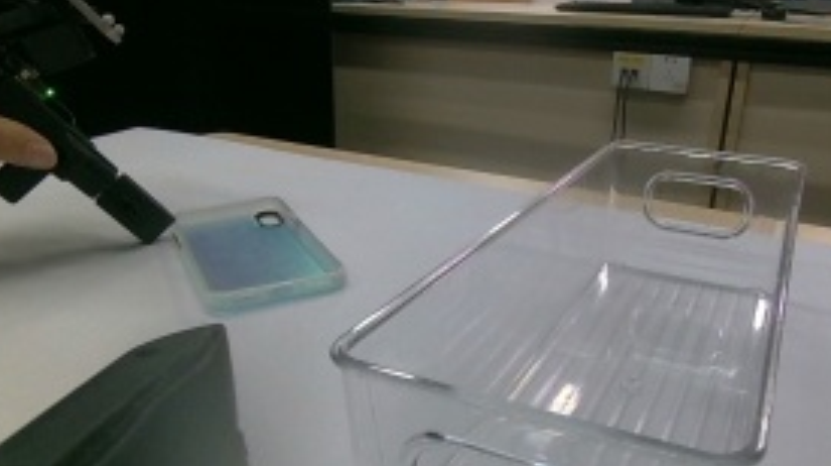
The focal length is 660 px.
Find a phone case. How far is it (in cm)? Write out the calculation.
Position in the image: (261, 264)
Edge pixels: (189, 267), (316, 239)
Apparent size = sqrt((316 - 189)^2 + (267 - 239)^2) = 130 px
Physical size: about 7.4 cm
Depth = focal length * physical size / apparent size = 660 * 7.4 / 130 = 37.6 cm
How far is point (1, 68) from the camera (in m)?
0.329
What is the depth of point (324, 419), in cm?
25.3
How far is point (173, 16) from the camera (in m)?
1.157
